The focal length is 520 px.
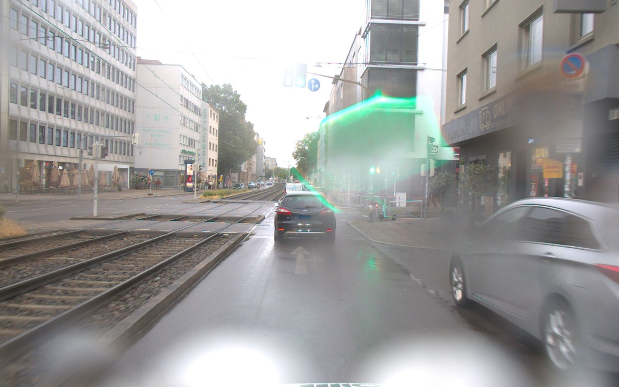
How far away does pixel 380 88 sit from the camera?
151 feet

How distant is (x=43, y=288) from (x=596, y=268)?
7867 mm

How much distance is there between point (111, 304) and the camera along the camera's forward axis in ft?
23.7

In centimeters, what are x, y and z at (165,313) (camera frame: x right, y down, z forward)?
(-184, 146, 644)

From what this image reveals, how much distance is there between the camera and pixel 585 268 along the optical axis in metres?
4.23

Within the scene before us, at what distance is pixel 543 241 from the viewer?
5.04 metres

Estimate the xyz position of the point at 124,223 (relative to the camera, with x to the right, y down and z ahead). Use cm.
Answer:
(-765, 125, 2098)

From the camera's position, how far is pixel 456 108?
23309mm

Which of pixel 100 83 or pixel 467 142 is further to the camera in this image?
pixel 100 83

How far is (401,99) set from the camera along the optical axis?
41.3m

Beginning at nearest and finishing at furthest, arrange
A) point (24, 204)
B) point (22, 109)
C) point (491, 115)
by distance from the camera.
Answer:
point (491, 115) < point (24, 204) < point (22, 109)

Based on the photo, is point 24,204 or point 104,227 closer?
point 104,227

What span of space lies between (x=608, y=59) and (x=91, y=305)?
10278mm

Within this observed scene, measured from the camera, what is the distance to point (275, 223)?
562 inches

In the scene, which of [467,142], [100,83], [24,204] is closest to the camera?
[467,142]

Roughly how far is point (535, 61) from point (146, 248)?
12.2m

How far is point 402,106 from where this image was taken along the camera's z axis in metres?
41.2

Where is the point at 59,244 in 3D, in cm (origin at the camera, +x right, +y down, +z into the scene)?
(-726, 146, 1482)

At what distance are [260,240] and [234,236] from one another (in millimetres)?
1402

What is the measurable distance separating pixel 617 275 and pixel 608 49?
8.16 meters

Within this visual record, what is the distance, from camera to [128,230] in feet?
59.6

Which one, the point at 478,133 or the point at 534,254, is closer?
the point at 534,254

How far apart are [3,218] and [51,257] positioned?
444 cm
